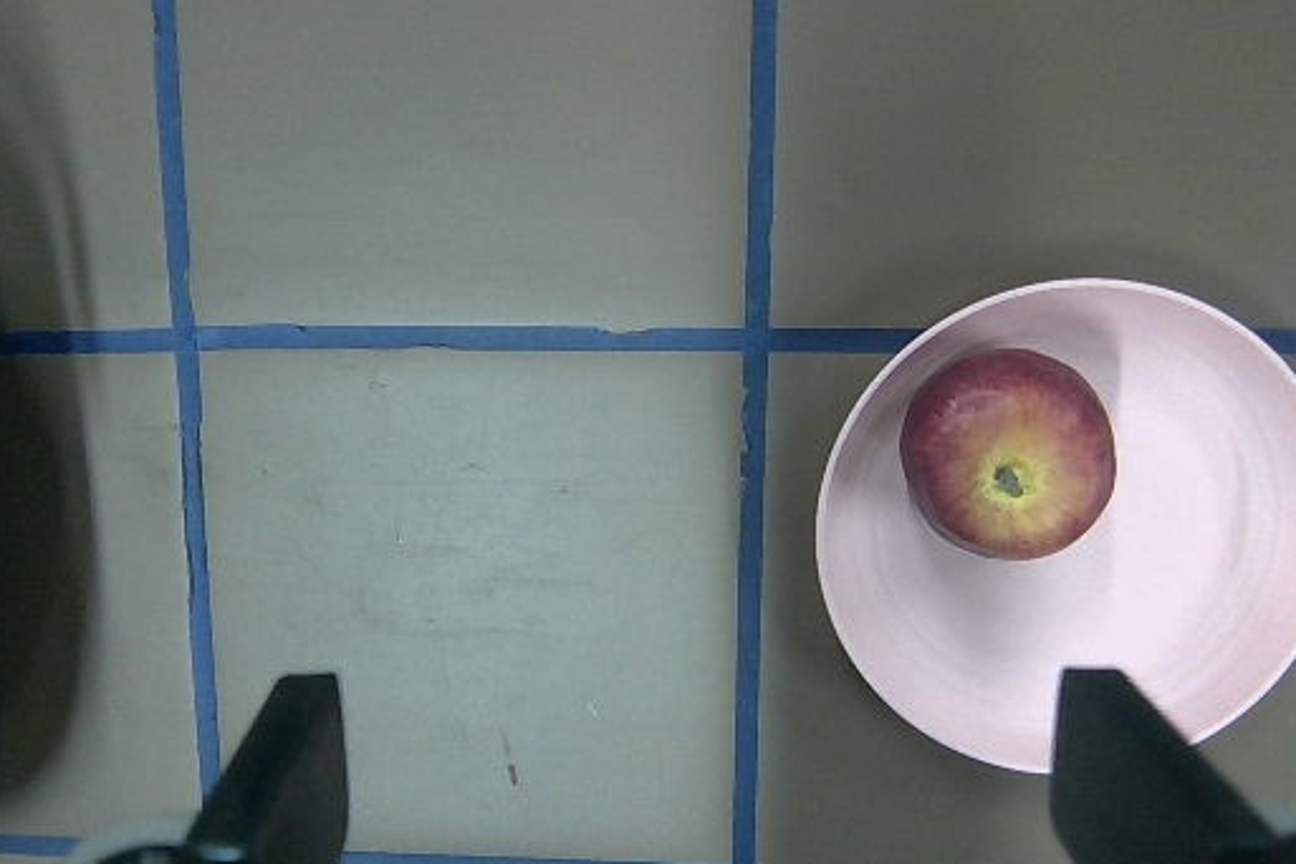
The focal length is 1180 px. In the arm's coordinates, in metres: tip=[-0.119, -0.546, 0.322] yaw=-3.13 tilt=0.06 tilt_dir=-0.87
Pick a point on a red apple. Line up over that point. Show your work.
Red apple: pixel (1009, 456)
Where the gripper would land: (690, 378)
Offset right in the picture ≈ 0.110 m
Offset up in the picture ≈ -0.019 m
Picture right, in the arm's axes = (cos(yaw), sin(yaw)) = (cos(-3.13), sin(-3.13)) = (-1.000, -0.012)
Picture up, in the arm's axes = (-sin(yaw), cos(yaw)) = (0.012, -1.000)
Move = offset right * picture right + offset up * picture up = 0.110 * (-1.000, -0.012) + (-0.019) * (0.012, -1.000) = (-0.110, 0.018) m
New position = tip + move = (-0.119, -0.546) + (-0.110, 0.018) = (-0.229, -0.528) m
Distance to move = sqrt((-0.110)^2 + 0.018^2) = 0.111 m
Lined up before the move (within 0.02 m)? 0.111 >= 0.02, so no
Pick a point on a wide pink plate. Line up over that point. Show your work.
Wide pink plate: pixel (1224, 572)
Where the gripper would land: (690, 378)
Offset right in the picture ≈ 0.213 m
Offset up in the picture ≈ -0.079 m
Picture right, in the arm's axes = (cos(yaw), sin(yaw)) = (cos(-3.13), sin(-3.13)) = (-1.000, -0.012)
Picture up, in the arm's axes = (-sin(yaw), cos(yaw)) = (0.012, -1.000)
Move = offset right * picture right + offset up * picture up = 0.213 * (-1.000, -0.012) + (-0.079) * (0.012, -1.000) = (-0.214, 0.076) m
New position = tip + move = (-0.119, -0.546) + (-0.214, 0.076) = (-0.333, -0.470) m
Distance to move = sqrt((-0.214)^2 + 0.076^2) = 0.227 m
Lined up before the move (within 0.02 m)? 0.227 >= 0.02, so no
